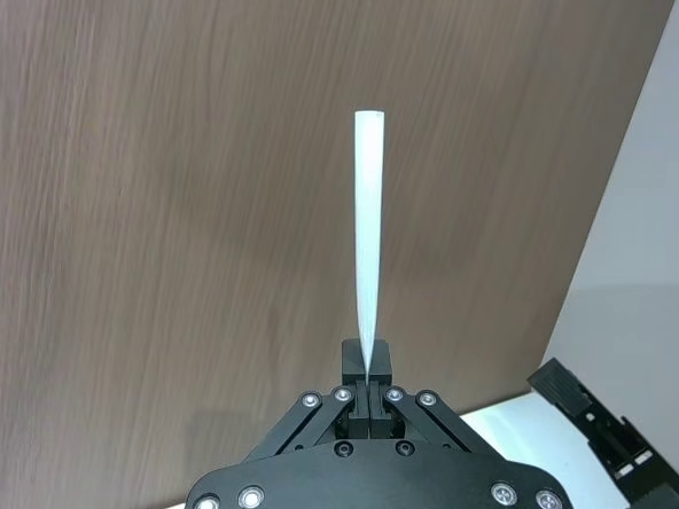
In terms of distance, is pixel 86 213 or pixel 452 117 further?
pixel 452 117

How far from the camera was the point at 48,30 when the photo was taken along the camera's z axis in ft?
0.74

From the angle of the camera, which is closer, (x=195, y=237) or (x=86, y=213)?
(x=86, y=213)

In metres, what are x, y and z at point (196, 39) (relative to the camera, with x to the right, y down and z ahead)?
(-0.085, -0.128, 0.268)

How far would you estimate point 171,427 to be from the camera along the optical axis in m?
0.35

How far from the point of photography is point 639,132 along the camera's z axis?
0.61m

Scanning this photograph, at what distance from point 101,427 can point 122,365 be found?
0.156 ft

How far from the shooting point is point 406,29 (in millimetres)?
357

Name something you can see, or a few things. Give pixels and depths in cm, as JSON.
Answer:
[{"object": "straw", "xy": [368, 229], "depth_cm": 16.1}]

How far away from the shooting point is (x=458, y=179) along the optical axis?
458 millimetres

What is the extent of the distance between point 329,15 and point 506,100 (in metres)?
0.23

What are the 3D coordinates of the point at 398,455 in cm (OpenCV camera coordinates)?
(1.6, 5.5, 12.3)

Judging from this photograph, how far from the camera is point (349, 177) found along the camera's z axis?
373 millimetres

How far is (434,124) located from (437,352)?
277 mm

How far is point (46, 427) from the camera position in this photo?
0.29 metres

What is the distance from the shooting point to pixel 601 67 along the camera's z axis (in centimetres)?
55.0

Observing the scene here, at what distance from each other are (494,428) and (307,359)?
384mm

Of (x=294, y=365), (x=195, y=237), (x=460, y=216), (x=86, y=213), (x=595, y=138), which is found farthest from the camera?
(x=595, y=138)
